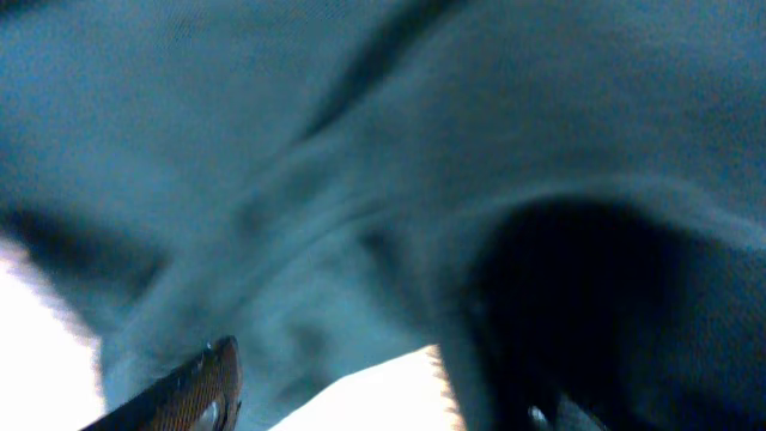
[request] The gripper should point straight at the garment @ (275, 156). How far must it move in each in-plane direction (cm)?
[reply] left by 3.5cm / up by 3.4cm
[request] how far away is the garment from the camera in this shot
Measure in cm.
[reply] 13.2cm
